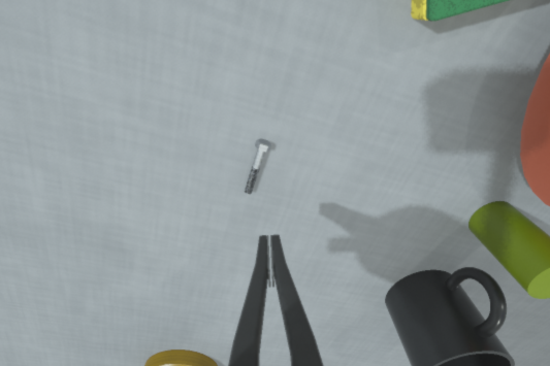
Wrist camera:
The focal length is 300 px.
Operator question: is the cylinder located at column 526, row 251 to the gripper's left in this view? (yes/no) No.
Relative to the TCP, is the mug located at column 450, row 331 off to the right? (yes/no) Yes.
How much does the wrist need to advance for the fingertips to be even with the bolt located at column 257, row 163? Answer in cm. 6.3 cm.
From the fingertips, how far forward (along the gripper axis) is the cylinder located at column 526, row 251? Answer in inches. 0.8 in.
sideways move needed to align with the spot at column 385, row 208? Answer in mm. Right by 95 mm.
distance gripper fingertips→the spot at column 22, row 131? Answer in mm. 178 mm.
